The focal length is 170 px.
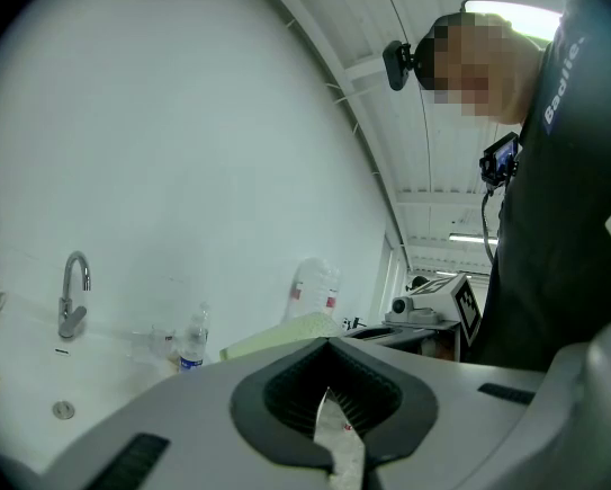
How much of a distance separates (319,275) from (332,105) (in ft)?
4.968

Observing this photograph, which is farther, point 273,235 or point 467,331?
point 273,235

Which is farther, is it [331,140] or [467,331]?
[331,140]

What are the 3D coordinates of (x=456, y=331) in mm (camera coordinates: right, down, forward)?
(149, 86, 119)

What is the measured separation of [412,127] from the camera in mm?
1441

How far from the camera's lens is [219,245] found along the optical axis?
2.386 ft

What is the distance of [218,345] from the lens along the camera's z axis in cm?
70.3

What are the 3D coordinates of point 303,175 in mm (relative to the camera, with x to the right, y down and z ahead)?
(-21, -471, 1116)

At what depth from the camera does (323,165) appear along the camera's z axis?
50.72 inches

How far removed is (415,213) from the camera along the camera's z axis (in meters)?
2.813

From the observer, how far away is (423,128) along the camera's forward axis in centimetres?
139.0

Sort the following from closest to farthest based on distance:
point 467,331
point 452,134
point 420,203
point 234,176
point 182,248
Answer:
point 467,331 < point 182,248 < point 234,176 < point 452,134 < point 420,203

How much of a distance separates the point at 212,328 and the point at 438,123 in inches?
97.80

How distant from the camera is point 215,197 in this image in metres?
0.695

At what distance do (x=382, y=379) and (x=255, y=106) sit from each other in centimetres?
112.2

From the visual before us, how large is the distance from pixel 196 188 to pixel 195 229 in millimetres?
162

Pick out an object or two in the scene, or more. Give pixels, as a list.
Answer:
- bowl [281, 333]

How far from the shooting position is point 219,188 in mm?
707
